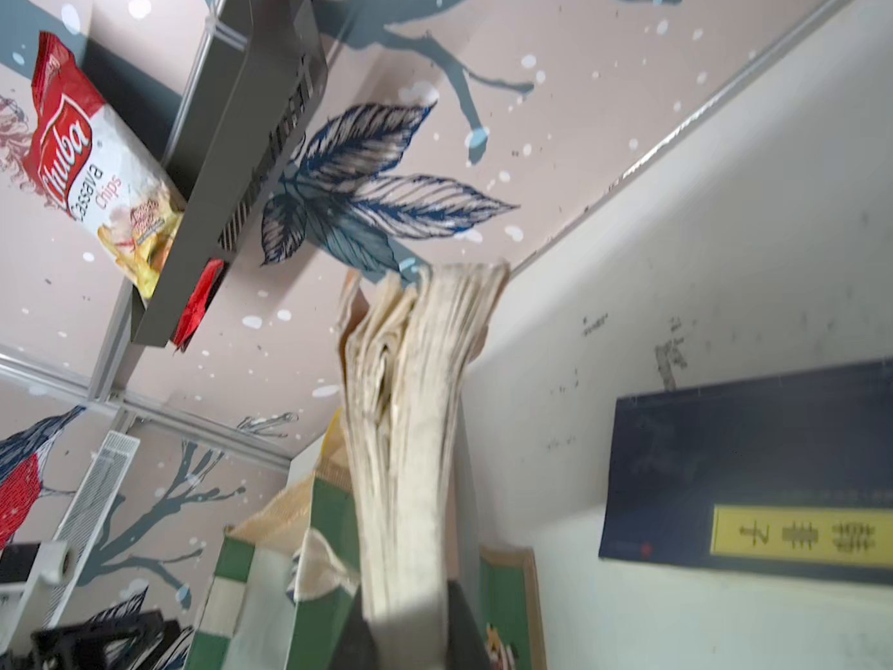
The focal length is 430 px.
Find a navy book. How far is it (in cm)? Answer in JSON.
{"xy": [784, 481], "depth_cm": 26.3}
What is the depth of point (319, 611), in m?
0.26
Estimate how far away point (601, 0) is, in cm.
41.1
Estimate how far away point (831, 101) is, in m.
0.34
